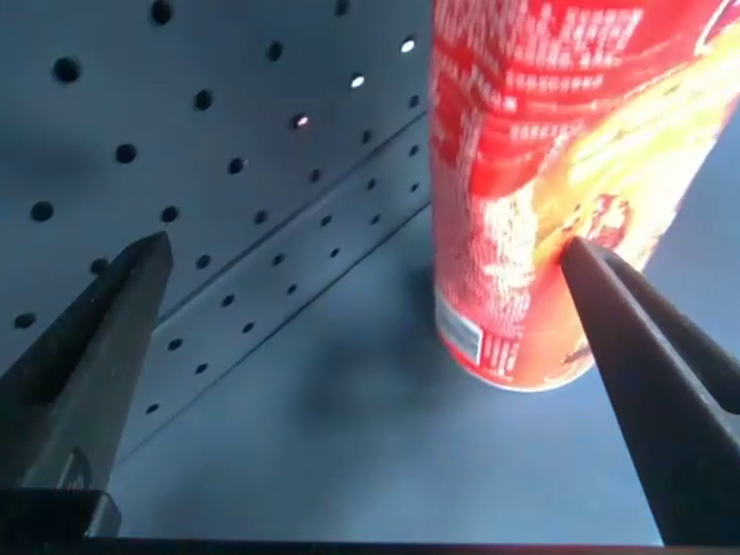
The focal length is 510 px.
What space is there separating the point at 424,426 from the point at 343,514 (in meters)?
0.05

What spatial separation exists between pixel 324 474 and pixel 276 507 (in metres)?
0.02

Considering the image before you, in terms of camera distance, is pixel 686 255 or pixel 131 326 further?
pixel 686 255

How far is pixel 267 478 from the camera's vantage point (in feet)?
0.65

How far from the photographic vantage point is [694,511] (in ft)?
0.27

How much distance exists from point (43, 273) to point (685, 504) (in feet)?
0.48

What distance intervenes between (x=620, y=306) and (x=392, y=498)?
0.13m

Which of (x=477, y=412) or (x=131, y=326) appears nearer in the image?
(x=131, y=326)

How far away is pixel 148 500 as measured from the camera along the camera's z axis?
0.20 metres

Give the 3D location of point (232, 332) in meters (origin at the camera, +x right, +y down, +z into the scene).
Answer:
(-0.057, 0.023, 0.203)

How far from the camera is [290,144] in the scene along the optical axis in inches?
6.35

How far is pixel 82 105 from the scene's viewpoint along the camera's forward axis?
0.354 feet

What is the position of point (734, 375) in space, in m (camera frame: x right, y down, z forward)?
(0.059, 0.016, 0.086)

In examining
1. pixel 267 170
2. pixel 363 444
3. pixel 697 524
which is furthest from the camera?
pixel 363 444

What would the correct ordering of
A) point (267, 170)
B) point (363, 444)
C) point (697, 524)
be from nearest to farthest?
point (697, 524) → point (267, 170) → point (363, 444)

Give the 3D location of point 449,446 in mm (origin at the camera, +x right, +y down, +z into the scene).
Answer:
(31, 67, 203)

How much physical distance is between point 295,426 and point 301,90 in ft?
0.44

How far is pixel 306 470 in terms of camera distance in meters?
0.20

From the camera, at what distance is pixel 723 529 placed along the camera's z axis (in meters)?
0.08

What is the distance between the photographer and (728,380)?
0.09 metres

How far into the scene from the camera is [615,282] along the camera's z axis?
10.6 centimetres

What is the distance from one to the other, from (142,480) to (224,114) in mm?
153

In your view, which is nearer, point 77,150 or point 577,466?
point 77,150
